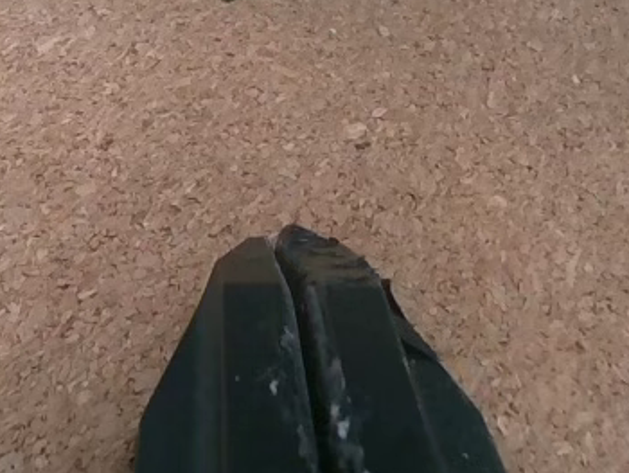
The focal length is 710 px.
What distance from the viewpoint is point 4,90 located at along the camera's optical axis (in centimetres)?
12.2

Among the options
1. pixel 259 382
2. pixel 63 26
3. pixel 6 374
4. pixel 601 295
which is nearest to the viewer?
pixel 259 382

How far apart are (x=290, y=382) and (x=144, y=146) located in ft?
0.218

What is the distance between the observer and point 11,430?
8.7 cm

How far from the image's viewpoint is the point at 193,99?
0.415 ft

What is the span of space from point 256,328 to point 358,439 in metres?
0.015

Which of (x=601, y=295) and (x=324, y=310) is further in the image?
(x=601, y=295)

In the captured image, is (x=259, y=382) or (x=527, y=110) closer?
(x=259, y=382)

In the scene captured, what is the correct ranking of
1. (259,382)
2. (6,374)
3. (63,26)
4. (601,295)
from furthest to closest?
(63,26), (601,295), (6,374), (259,382)

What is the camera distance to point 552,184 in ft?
0.412

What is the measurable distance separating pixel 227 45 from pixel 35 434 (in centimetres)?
8.2

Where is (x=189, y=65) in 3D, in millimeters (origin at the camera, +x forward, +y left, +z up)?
(132, 24, 32)

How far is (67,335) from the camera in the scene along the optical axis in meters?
0.096

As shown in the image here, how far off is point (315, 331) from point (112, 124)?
67 millimetres

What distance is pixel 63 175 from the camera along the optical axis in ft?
0.368

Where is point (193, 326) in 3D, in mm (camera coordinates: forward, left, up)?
(77, 13, -10)

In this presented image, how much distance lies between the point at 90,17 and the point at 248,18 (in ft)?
0.105

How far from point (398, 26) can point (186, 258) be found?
2.81 inches

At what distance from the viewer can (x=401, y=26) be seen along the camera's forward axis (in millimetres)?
147

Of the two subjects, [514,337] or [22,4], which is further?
[22,4]

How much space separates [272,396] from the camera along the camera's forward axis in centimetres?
6.3

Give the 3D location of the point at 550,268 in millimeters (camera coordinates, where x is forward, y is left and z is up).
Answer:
(115, -36, -5)

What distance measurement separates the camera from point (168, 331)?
0.324 ft
